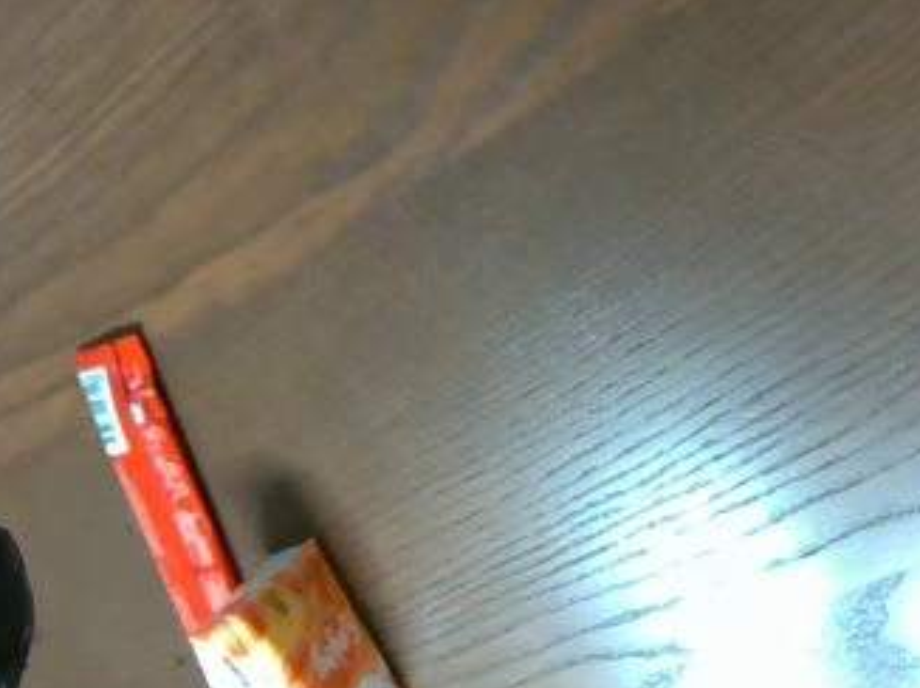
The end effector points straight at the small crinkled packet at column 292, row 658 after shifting 60 mm to the left and 166 mm down.
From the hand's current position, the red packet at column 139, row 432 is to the left.
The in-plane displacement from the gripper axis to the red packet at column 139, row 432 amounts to 125 mm to the left and 123 mm down.
